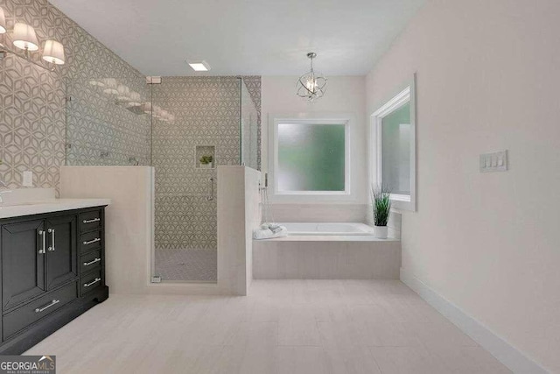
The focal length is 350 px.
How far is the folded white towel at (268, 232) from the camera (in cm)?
377.3
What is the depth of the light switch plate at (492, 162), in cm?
209.0
